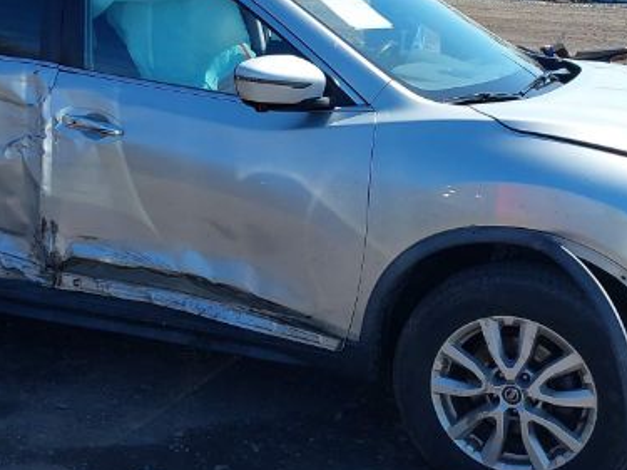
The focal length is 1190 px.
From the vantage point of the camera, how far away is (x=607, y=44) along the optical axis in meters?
16.4

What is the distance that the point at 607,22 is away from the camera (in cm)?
1963

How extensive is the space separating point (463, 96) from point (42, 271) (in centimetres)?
176

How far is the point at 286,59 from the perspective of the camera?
159 inches

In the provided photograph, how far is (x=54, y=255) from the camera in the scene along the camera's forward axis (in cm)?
459

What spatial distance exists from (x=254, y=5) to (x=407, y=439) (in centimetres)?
169

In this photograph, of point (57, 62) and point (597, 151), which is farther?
point (57, 62)

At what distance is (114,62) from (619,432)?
7.32 feet

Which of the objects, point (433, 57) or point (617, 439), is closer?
point (617, 439)

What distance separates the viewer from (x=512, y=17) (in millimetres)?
20182

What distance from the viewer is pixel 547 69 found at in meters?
5.08

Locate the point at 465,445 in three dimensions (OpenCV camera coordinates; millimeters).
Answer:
(499, 691, 3976)

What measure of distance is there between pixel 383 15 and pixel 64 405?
1966mm

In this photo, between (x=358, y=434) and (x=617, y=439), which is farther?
(x=358, y=434)

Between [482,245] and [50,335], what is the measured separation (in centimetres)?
229

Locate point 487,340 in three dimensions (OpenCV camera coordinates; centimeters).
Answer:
(56, 34, 388)

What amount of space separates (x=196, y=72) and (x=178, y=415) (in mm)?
1315

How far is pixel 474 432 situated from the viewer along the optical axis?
3987mm

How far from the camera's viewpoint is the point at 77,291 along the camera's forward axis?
4.59 metres

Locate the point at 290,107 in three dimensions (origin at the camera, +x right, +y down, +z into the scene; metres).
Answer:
(-0.08, -0.43, 4.05)

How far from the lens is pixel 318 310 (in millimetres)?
4168
